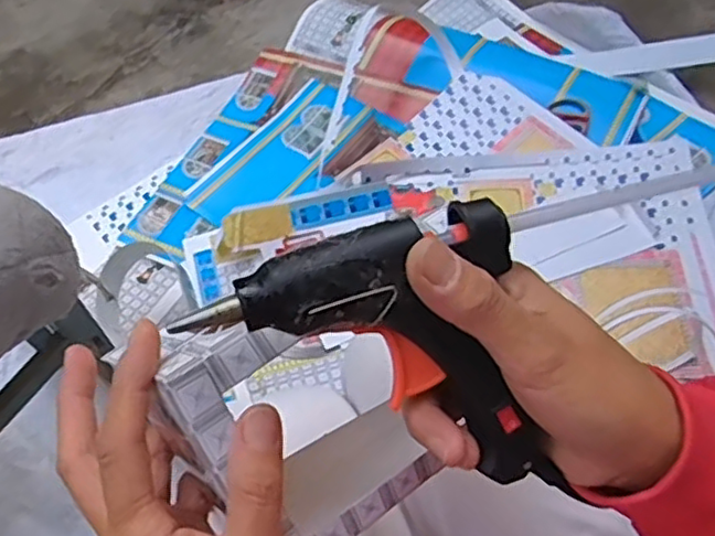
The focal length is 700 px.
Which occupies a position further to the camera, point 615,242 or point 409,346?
point 615,242

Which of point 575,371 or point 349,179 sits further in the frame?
point 349,179

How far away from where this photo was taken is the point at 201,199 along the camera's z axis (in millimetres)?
1165

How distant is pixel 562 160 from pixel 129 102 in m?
0.801

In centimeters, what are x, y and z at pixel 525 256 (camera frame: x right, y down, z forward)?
(25.0, -1.7, 104.2)

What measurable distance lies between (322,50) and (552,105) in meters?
0.425

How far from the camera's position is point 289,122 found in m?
1.233

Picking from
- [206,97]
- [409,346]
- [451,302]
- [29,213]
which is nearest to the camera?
[451,302]

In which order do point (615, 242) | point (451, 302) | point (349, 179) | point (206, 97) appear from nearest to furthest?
point (451, 302) → point (615, 242) → point (349, 179) → point (206, 97)

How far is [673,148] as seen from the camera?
1.093m

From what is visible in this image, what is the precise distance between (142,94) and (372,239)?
48.03 inches

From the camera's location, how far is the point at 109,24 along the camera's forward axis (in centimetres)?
152.1

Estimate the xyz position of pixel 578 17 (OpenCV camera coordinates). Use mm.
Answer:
(389, -442, 1234)

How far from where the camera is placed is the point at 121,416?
255 millimetres

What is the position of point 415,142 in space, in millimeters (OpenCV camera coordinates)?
(98, -211, 1181)

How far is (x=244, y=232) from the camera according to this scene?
106.2 cm

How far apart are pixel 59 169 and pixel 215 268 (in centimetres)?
39.0

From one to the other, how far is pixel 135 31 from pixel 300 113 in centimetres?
50.8

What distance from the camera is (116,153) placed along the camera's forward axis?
125.8 cm

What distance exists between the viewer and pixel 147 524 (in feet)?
0.846

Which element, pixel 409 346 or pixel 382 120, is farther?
pixel 382 120

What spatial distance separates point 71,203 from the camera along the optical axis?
119.6 cm

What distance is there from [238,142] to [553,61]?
0.573 meters
